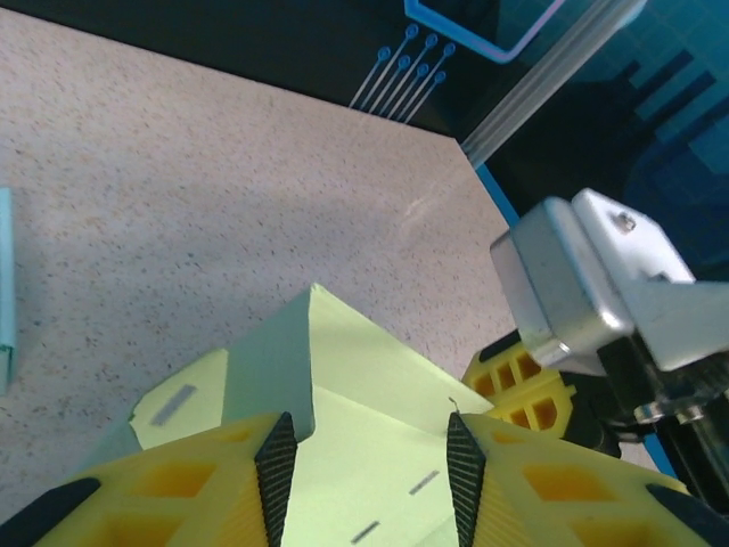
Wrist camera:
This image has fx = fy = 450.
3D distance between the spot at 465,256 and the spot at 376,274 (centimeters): 16.4
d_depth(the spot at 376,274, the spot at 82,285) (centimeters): 16.8
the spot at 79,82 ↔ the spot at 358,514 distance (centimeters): 40.2
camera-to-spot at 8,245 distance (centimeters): 23.0
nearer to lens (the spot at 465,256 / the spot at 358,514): spot at 358,514
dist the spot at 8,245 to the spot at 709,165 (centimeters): 70.7
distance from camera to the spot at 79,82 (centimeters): 37.4
